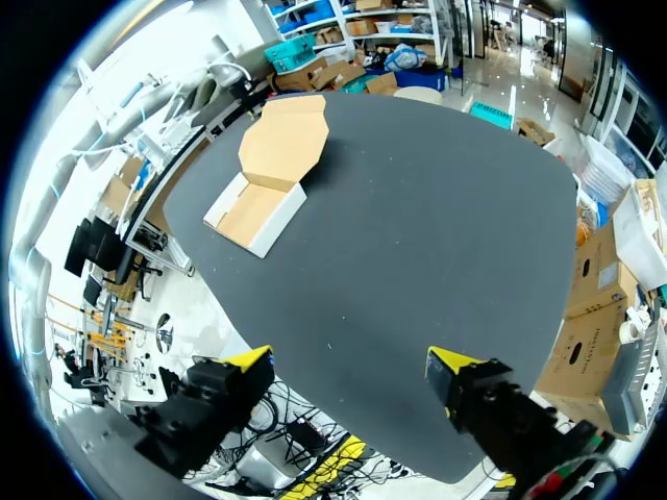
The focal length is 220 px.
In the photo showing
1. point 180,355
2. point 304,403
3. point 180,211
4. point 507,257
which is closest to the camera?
point 507,257

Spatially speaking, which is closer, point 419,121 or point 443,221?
point 443,221

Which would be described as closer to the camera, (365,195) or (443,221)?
(443,221)

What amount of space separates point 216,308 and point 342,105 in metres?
1.414

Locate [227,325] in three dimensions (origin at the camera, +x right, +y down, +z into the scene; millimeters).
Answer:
(-772, 381, 1221)

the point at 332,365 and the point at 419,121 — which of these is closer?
the point at 332,365

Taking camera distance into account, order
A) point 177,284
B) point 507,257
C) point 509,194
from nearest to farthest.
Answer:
point 507,257 → point 509,194 → point 177,284

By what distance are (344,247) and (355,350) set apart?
152 millimetres

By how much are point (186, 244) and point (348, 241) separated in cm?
45.2

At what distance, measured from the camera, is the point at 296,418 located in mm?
817

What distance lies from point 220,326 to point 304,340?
1.265 metres

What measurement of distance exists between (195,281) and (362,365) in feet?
5.704

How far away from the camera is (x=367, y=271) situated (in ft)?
1.011

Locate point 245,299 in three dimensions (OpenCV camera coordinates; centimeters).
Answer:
(-17.6, 5.7, 34.5)

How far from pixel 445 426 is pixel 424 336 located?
0.129 meters

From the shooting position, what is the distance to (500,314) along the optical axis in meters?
0.237

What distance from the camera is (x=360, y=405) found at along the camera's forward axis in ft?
0.793

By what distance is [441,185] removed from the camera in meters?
0.332

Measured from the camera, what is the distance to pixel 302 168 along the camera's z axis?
1.146ft

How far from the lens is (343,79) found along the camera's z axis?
1437mm

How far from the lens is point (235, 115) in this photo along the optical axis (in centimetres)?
161.6

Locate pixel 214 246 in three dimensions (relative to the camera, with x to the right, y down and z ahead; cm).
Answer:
(-29.7, -4.5, 42.1)

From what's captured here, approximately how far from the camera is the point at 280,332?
30.6 centimetres
